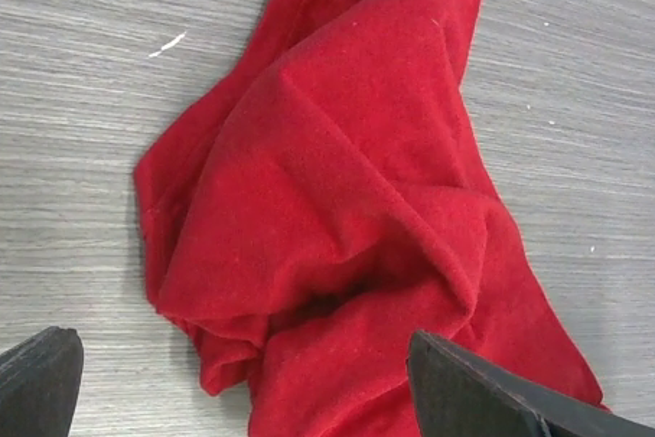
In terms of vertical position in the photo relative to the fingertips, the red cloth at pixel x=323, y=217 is further up.
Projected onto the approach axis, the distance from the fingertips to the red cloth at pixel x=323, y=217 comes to 4 inches.
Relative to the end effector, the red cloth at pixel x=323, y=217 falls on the right.
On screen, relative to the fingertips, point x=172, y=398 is lower.
